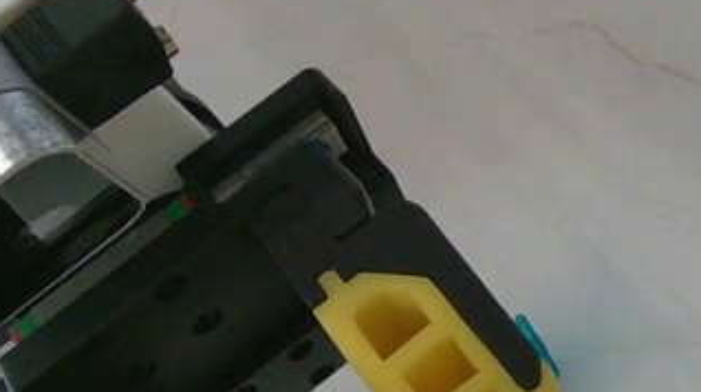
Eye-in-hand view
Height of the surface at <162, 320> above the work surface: 22.6 centimetres
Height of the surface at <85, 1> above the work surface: 28.6 centimetres
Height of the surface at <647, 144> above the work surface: 0.0 centimetres
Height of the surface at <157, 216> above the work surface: 23.3 centimetres
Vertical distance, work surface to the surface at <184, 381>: 21.0 centimetres
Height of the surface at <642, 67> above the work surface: 0.0 centimetres
